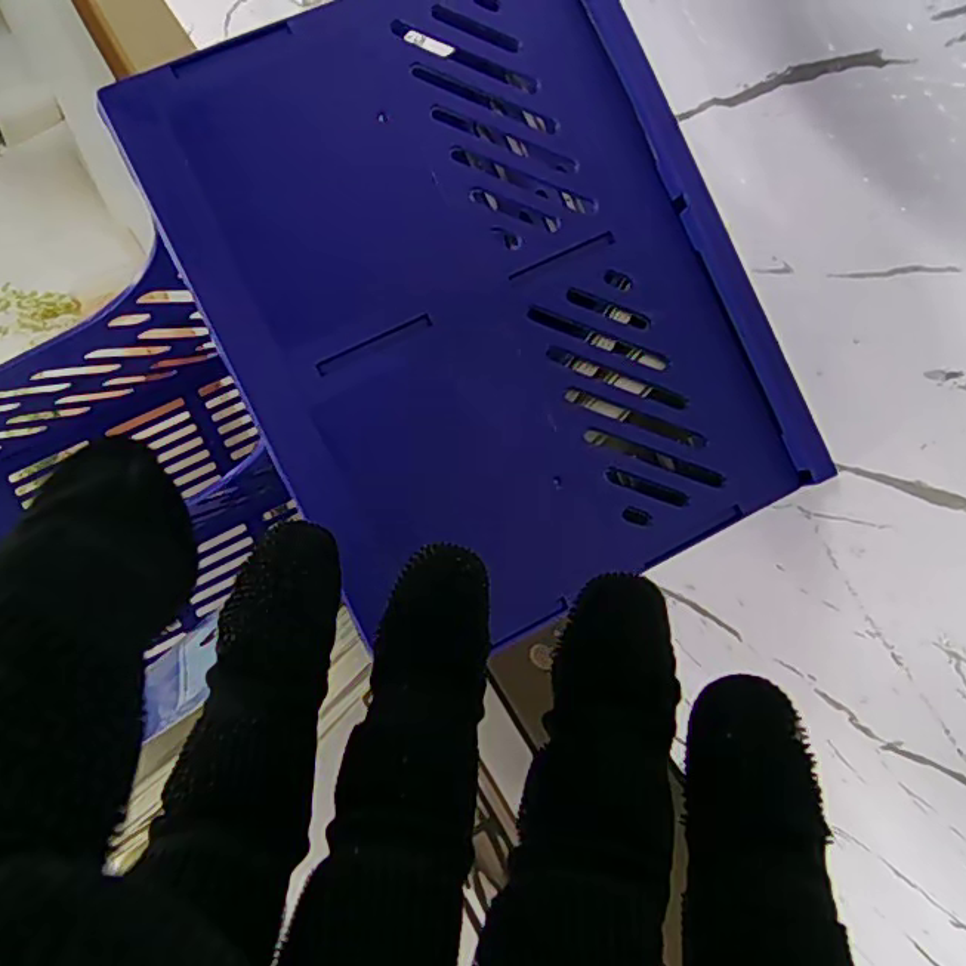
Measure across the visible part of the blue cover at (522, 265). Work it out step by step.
Real size: about 12.5 cm
Opposite edges: (244, 394), (702, 182)
Size in pixels = sqrt((702 - 244)^2 + (394 - 182)^2) = 505 px
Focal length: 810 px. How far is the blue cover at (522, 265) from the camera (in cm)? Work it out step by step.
Depth = focal length * real size / size in pixels = 810 * 12.5 / 505 = 20.0 cm
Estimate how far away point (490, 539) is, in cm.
19.5
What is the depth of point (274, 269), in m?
0.190
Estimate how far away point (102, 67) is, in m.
0.865
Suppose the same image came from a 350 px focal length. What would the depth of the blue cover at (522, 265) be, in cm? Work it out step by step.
Depth = focal length * real size / size in pixels = 350 * 12.5 / 505 = 8.7 cm
